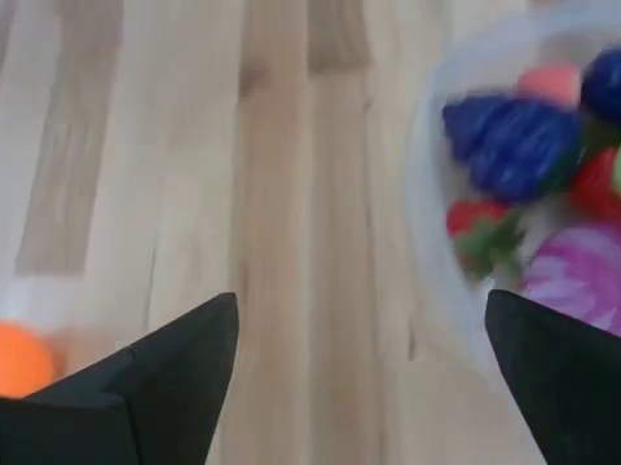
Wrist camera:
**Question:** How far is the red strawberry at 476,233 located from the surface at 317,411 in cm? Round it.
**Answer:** ~11 cm

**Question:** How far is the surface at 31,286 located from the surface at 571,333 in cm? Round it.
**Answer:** ~27 cm

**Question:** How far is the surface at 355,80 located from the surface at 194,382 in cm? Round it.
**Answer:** ~21 cm

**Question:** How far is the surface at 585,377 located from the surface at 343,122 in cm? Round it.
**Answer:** ~19 cm

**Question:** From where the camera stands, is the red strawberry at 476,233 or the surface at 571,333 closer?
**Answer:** The surface at 571,333

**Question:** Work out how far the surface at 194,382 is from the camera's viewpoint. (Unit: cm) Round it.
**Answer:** ~8 cm

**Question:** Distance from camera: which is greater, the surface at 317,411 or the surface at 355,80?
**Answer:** The surface at 355,80

